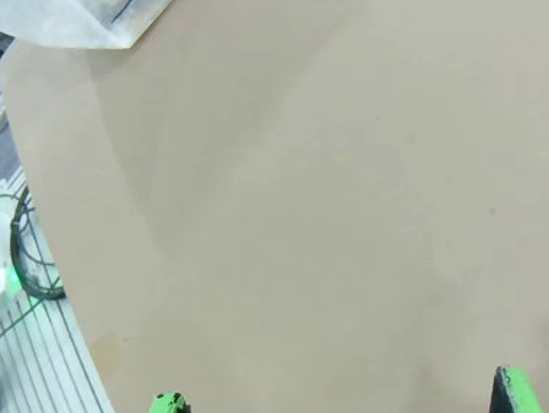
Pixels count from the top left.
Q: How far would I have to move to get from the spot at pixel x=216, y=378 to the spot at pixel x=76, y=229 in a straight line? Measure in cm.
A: 26.0cm
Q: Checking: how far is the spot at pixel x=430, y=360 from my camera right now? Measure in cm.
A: 36.4cm
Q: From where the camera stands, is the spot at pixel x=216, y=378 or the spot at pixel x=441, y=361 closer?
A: the spot at pixel x=441, y=361
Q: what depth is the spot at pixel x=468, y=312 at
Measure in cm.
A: 36.2cm
